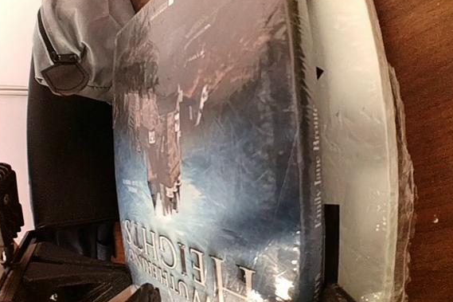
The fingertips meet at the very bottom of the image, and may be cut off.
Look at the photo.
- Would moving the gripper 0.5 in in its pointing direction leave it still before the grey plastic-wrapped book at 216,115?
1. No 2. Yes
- 2
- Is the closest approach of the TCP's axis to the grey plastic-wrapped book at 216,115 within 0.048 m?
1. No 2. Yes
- 1
